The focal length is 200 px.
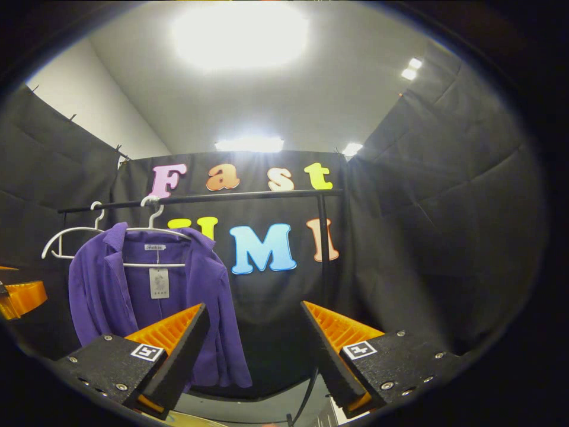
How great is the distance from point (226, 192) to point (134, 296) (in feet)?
3.176

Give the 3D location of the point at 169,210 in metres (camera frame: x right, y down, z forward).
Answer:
(-0.743, -0.024, 1.071)

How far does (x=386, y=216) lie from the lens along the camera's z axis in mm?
864

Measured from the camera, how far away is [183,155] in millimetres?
1290

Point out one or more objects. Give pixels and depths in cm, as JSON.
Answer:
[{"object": "jacket", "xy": [157, 302], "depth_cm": 34.2}]

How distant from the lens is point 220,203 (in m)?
1.151

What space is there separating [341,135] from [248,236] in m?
2.649

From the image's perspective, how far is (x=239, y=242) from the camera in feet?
3.373

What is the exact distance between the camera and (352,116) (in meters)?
2.290

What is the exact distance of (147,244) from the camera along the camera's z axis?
36.2 centimetres

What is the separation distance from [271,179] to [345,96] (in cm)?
178.5

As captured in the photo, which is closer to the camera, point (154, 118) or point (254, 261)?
point (254, 261)

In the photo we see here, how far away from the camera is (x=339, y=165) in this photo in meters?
1.402

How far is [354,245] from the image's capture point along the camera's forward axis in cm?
105.2

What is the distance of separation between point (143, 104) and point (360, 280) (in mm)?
3047

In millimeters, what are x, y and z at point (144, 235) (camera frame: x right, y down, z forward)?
(-330, 60, 360)

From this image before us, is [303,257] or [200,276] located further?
[303,257]

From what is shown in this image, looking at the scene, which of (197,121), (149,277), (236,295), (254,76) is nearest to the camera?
(149,277)
